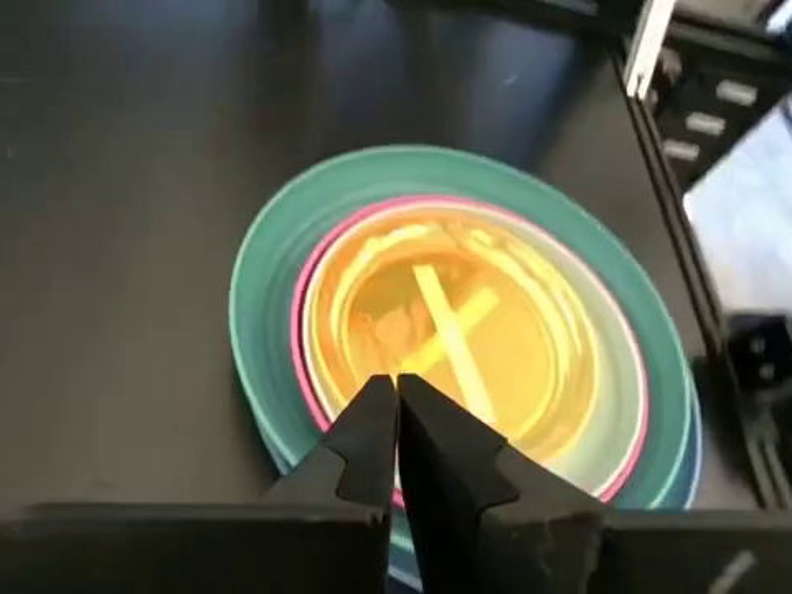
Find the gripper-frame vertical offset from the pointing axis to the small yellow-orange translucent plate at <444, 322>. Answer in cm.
5.8 cm down
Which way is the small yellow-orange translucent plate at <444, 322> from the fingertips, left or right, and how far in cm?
4.7 cm to the right
